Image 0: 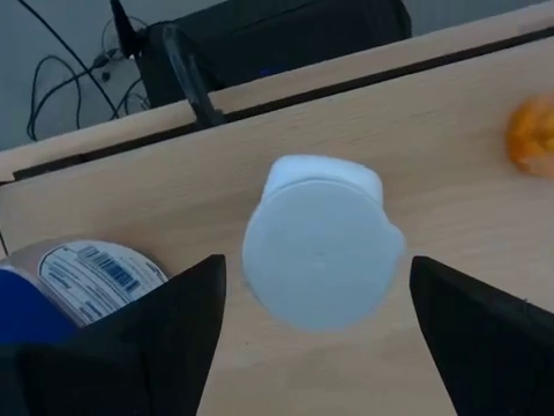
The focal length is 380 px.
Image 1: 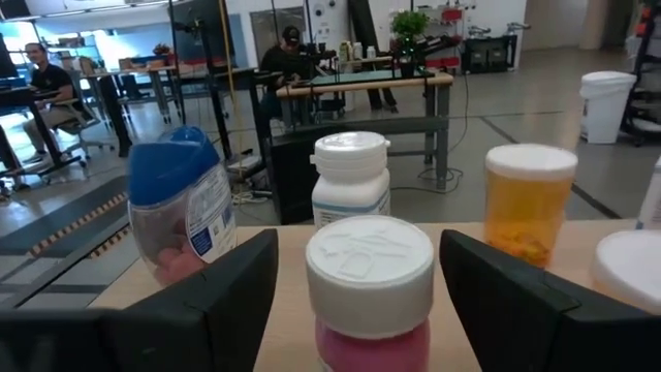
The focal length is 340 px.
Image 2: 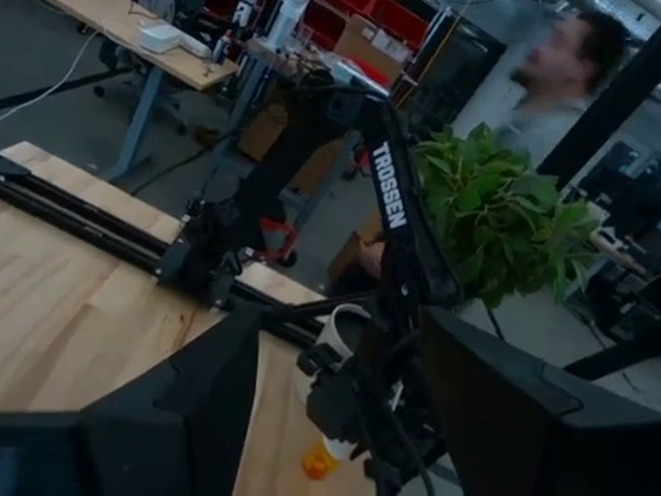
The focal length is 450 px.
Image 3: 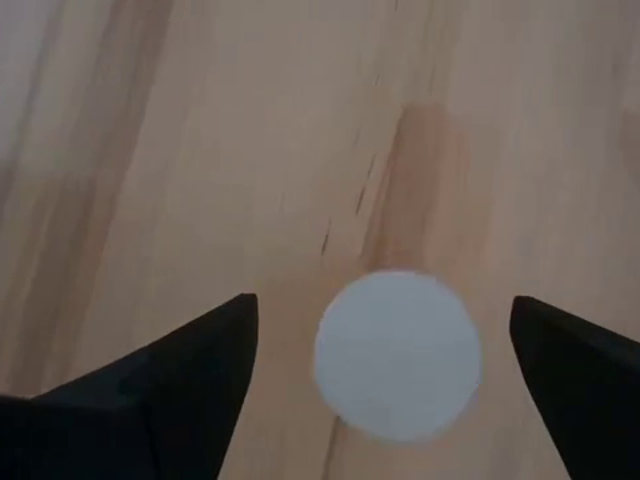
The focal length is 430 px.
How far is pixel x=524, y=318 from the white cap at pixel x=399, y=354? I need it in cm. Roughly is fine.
3
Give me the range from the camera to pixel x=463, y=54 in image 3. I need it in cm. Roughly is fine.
18
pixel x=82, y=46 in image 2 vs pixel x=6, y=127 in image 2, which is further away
pixel x=82, y=46 in image 2
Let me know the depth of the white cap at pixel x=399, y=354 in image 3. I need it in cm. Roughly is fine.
10
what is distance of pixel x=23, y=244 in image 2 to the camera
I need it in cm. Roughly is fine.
62
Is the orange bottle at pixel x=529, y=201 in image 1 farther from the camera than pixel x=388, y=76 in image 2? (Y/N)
N
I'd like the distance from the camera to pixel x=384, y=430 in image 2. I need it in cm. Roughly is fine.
48
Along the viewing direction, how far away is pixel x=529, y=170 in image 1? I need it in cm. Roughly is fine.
17
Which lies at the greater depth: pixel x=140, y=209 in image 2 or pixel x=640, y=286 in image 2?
pixel x=640, y=286 in image 2
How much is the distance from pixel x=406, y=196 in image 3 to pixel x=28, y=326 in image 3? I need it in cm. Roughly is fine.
17
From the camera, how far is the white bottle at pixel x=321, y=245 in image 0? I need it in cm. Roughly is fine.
9
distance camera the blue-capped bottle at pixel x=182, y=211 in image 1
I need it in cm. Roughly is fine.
18
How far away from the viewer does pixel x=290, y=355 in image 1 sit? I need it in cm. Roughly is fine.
16
